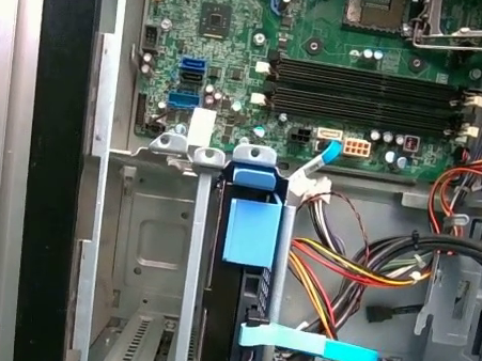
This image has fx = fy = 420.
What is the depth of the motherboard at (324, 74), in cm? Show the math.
True size ≈ 24.2 cm
Opposite edges: (139, 61), (478, 85)
Size in pixels = sqrt((478 - 139)^2 + (85 - 61)^2) = 340 px
Depth = focal length * true size / size in pixels = 420 * 24.2 / 340 = 29.9 cm
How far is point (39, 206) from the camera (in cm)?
15.3
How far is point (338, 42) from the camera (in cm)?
29.8
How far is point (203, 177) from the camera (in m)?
0.17
